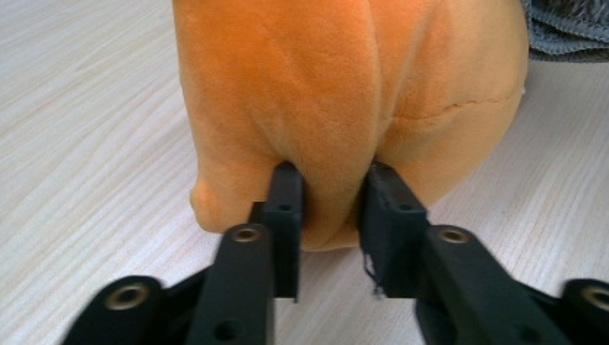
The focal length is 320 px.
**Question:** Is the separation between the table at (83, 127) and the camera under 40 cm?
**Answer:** yes

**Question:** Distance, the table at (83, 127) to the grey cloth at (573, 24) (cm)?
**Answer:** That's roughly 25.2 cm.

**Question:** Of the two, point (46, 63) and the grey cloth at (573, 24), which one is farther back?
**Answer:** Point (46, 63) lies farther out.

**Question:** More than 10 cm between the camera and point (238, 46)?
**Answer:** no

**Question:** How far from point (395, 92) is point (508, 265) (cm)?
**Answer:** 10.5 cm

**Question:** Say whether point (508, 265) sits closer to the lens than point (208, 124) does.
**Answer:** no

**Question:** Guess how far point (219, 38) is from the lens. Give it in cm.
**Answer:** It's about 8.6 cm away.

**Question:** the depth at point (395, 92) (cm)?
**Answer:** Estimated at 8.8 cm.

